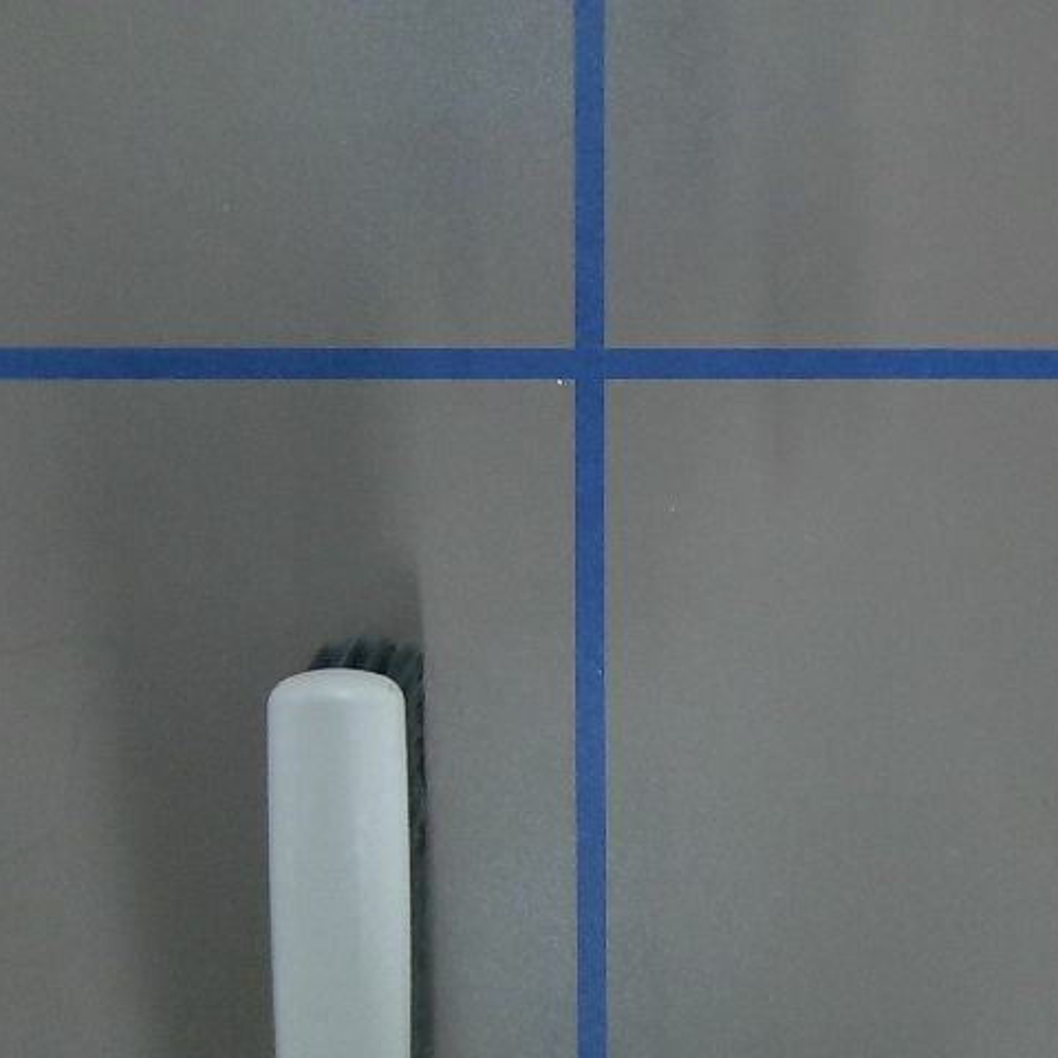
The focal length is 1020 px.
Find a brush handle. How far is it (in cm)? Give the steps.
Pixel: (342, 913)
Edges: (270, 862), (408, 862)
Span in pixels = 408 - 270 = 138 px
True span: about 3.8 cm
Depth = focal length * true span / span in pixels = 1020 * 3.8 / 138 = 28.1 cm
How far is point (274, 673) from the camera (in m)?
0.334
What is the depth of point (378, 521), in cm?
33.4
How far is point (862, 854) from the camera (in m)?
0.350
